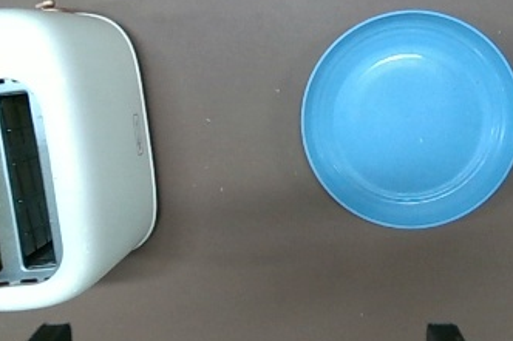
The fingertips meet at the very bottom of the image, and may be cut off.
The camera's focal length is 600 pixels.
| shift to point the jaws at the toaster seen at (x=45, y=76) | Left 16.1 centimeters / up 6.3 centimeters |
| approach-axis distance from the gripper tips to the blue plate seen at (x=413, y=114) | 39.1 centimeters |
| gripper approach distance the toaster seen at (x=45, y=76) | 26.0 centimeters |
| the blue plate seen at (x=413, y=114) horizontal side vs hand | Right |
